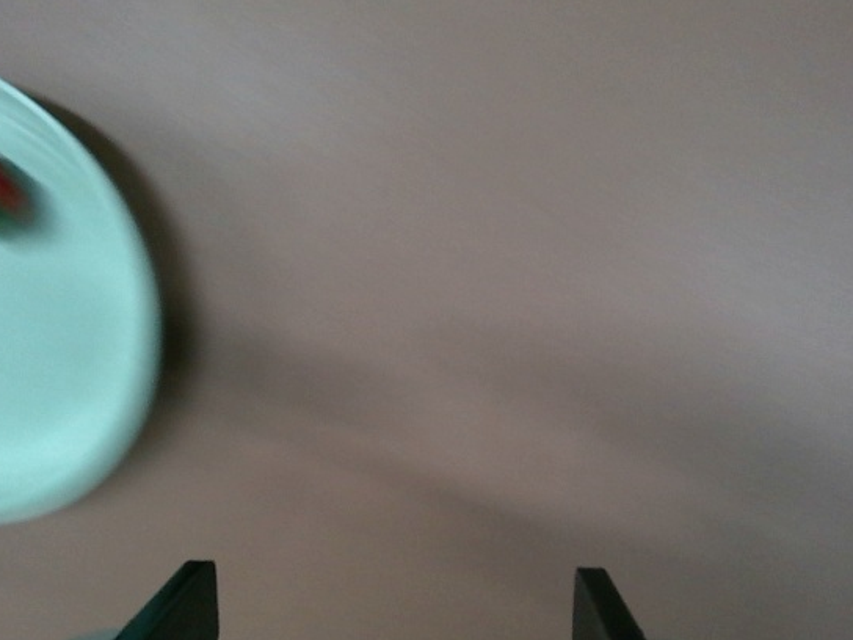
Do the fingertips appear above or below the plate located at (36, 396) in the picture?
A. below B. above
A.
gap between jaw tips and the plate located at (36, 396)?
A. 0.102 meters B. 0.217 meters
B.
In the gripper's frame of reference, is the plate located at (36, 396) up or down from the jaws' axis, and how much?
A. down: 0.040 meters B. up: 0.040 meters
B.
